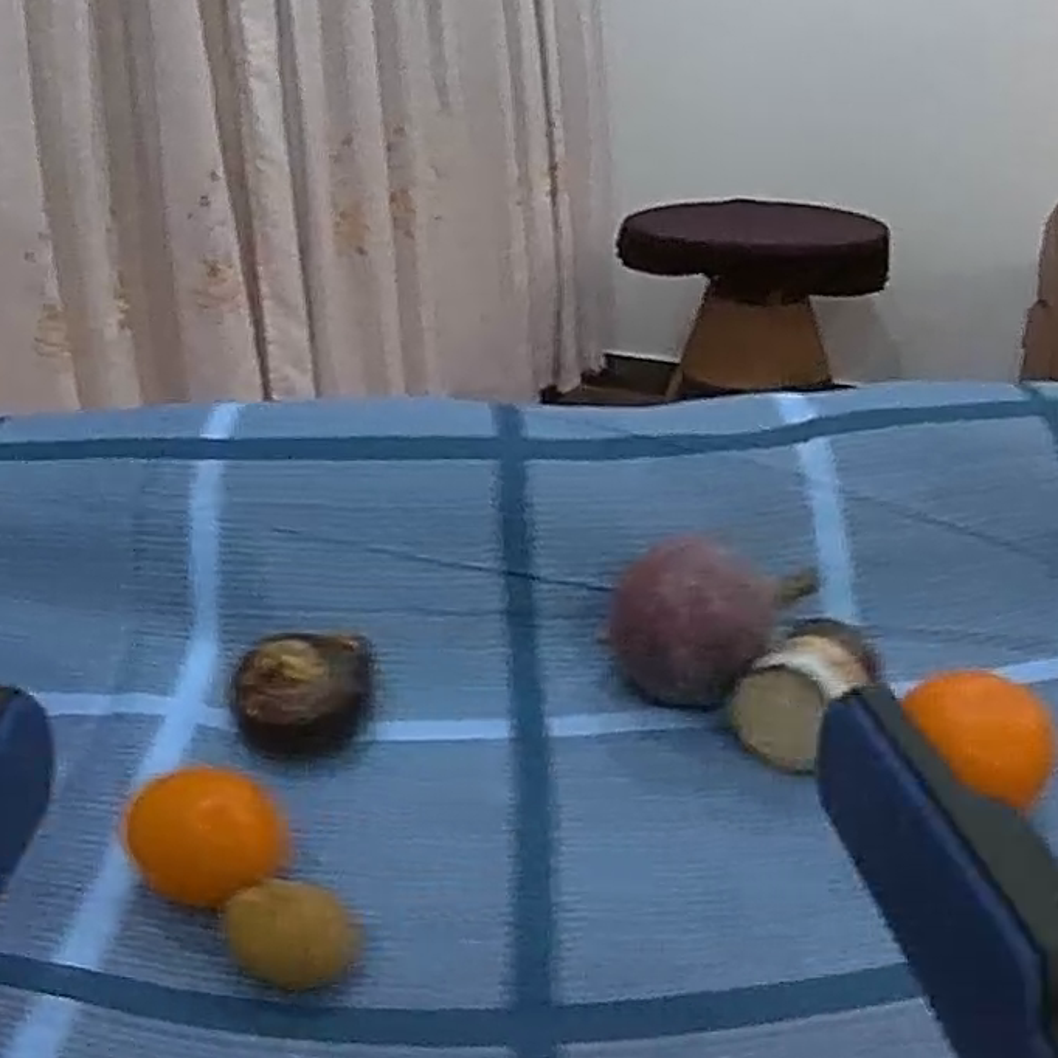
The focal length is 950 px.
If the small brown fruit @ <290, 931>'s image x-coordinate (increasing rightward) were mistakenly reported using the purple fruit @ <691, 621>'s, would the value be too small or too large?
too large
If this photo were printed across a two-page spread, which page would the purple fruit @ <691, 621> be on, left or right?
right
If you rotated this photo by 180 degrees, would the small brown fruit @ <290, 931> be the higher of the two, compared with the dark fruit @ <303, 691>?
yes
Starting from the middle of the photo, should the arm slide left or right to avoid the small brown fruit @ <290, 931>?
right
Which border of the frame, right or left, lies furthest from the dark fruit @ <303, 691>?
right
